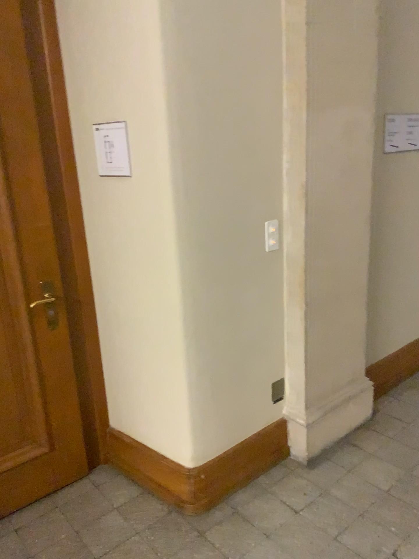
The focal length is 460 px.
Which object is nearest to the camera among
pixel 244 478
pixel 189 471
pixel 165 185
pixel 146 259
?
pixel 165 185

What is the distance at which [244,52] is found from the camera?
1.87m

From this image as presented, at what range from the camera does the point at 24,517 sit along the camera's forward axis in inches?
84.8

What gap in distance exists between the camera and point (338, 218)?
2.29 metres

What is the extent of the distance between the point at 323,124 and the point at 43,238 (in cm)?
138

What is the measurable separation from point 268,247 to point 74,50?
121 centimetres

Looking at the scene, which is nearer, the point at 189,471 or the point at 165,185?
the point at 165,185

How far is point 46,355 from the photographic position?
7.11 ft

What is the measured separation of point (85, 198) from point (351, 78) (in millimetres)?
1362

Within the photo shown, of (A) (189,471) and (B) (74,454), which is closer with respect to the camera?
(A) (189,471)

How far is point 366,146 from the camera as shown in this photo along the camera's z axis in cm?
229

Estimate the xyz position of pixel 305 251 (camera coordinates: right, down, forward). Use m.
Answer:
(0.45, -0.10, 2.16)

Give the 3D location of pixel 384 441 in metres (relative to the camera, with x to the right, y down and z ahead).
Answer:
(0.97, 0.93, 2.56)

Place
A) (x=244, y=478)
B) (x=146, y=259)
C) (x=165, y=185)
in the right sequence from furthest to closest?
(x=244, y=478), (x=146, y=259), (x=165, y=185)

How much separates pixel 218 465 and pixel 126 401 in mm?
543

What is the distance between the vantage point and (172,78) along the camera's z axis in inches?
66.8

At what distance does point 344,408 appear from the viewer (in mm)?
2588

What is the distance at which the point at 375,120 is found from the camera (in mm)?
2641

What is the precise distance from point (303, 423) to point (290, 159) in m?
1.32

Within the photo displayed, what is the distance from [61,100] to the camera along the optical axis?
2043 millimetres

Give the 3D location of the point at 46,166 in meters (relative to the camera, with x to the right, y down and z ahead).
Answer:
(-0.71, -0.47, 2.02)

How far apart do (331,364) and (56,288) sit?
4.83 feet

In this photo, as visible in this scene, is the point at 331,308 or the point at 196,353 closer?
the point at 196,353
